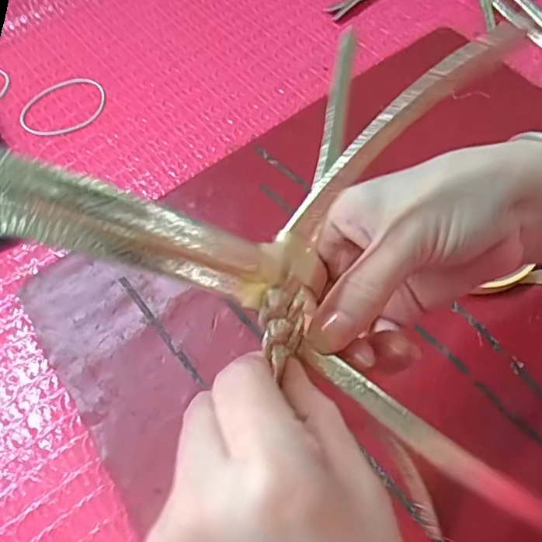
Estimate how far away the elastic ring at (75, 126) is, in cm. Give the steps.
Opposite edges: (19, 123), (106, 94)
True span: about 7.9 cm
Span in pixels = sqrt((106 - 19)^2 + (123 - 94)^2) = 92 px
Focal length: about 530 px
Depth = focal length * true span / span in pixels = 530 * 7.9 / 92 = 45.5 cm
